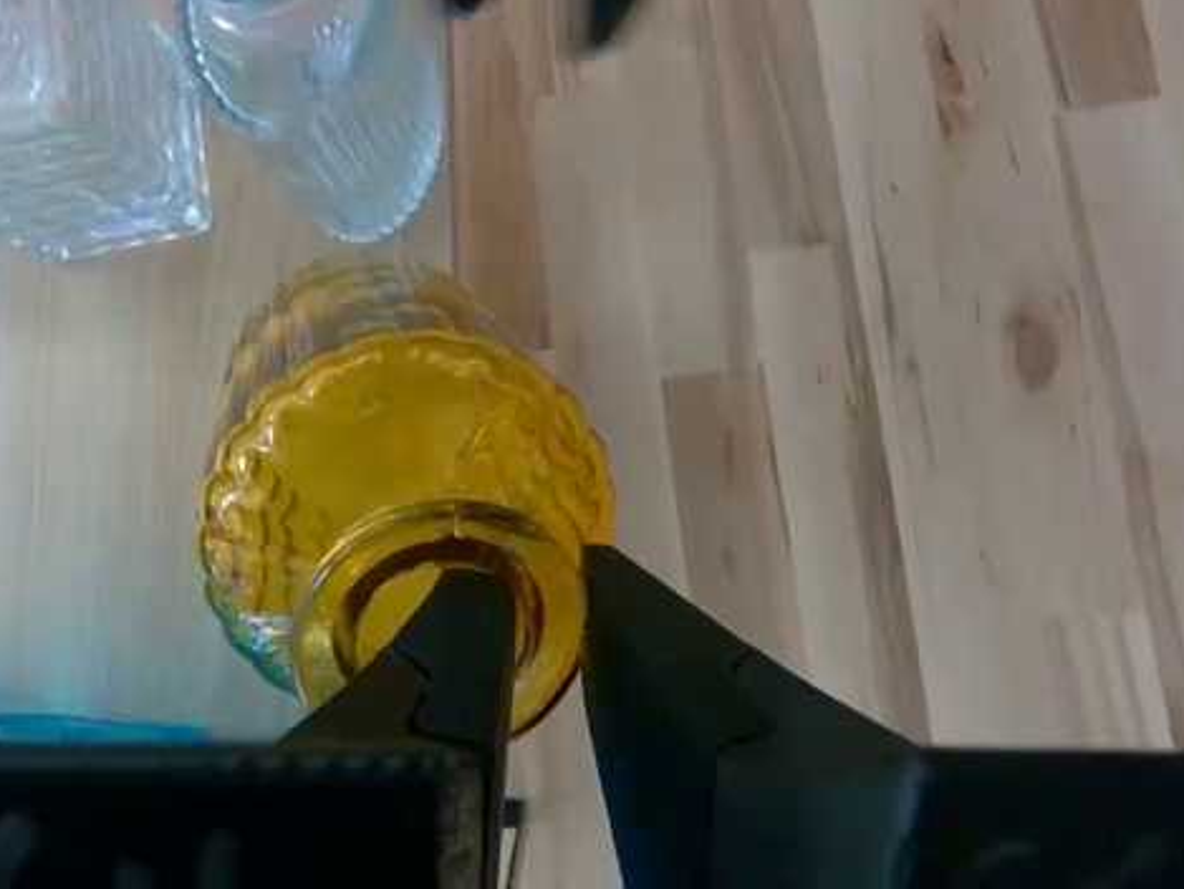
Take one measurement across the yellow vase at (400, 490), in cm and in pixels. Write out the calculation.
Physical span ≈ 5.5 cm
Endpoints: (213, 466), (611, 519)
Span in pixels = sqrt((611 - 213)^2 + (519 - 466)^2) = 402 px
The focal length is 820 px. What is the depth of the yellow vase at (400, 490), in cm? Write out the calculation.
Depth = focal length * physical span / span in pixels = 820 * 5.5 / 402 = 11.2 cm
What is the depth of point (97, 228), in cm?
22.1
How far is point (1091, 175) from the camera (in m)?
0.34
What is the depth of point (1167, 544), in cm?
32.2
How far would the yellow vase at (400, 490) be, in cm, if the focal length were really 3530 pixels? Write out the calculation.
Depth = focal length * physical span / span in pixels = 3530 * 5.5 / 402 = 48.3 cm
